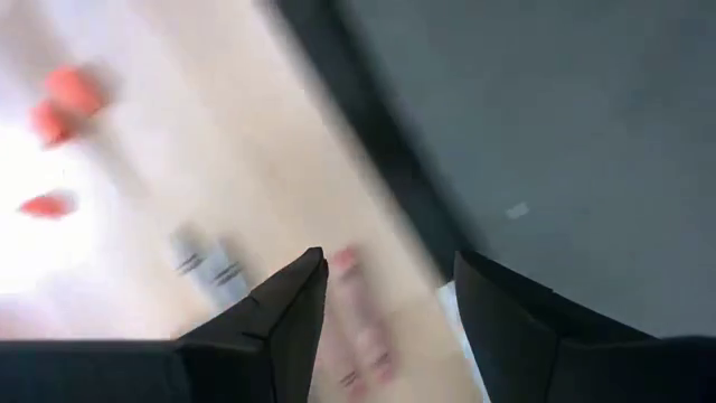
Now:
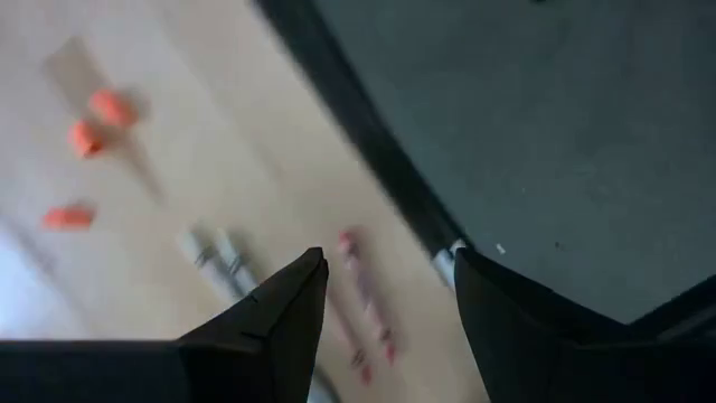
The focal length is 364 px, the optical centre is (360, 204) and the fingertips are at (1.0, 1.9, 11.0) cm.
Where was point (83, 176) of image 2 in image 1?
[54, 165]
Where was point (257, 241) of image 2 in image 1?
[249, 249]
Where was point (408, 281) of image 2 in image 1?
[409, 305]
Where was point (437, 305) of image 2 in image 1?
[438, 331]
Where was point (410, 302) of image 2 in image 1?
[409, 328]
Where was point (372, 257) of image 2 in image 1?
[372, 276]
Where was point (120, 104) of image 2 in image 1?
[86, 84]
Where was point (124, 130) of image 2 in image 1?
[94, 114]
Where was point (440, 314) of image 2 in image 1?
[440, 341]
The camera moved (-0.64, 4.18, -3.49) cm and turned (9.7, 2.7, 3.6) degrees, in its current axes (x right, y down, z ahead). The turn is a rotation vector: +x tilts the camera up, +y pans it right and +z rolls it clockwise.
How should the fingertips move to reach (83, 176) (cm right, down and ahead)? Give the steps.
Match in image 1: (54, 165)
Lens distortion: small
Corrected for the turn = (54, 165) rotated by (-9.7, -2.7, -3.6) degrees = (23, 247)
Disparity in y = 247 - 176 = 71 px
Pixels from centre = 247 - 204 = 43 px
Depth = (focal length · move down - pixels from centre · move ahead) / disparity = (364 · 4.18 - 43 · (-3.49)) / 71 = (1521.52 - (-150.07)) / 71 = 1671.59 / 71 = 23.5 cm
Right of the camera ≈ -18.2 cm
Down from the camera ≈ -1.8 cm
Offset = (right, down, depth) - fingertips = (-18.2, -1.8, 23.5) - (1.0, 1.9, 11.0) = (-19.2, -3.7, 12.5) cm
Is that point where the fingertips would close? no
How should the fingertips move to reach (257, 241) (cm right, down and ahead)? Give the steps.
Match in image 1: (249, 249)
Lens distortion: small
Corrected for the turn = (249, 249) rotated by (-9.7, -2.7, -3.6) degrees = (230, 323)
Disparity in y = 323 - 241 = 82 px
Pixels from centre = 323 - 204 = 119 px
Depth = (focal length · move down - pixels from centre · move ahead) / disparity = (364 · 4.18 - 119 · (-3.49)) / 82 = (1521.52 - (-415.31)) / 82 = 1936.83 / 82 = 23.6 cm
Right of the camera = (x - centre x) · depth / focal length = (257 - 360) · 23.6 / 364 = -6.7 cm
Down from the camera = (y - centre y) · depth / focal length = (241 - 204) · 23.6 / 364 = 2.4 cm
Offset = (right, down, depth) - fingertips = (-6.7, 2.4, 23.6) - (1.0, 1.9, 11.0) = (-7.7, 0.5, 12.6) cm
Is that point where the fingertips would close? no
